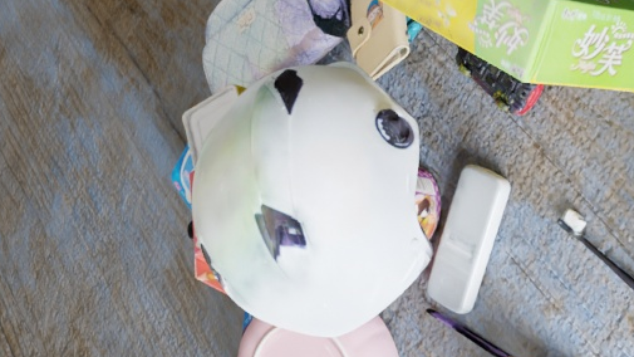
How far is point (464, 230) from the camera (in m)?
1.066
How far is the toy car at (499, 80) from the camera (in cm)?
105.0
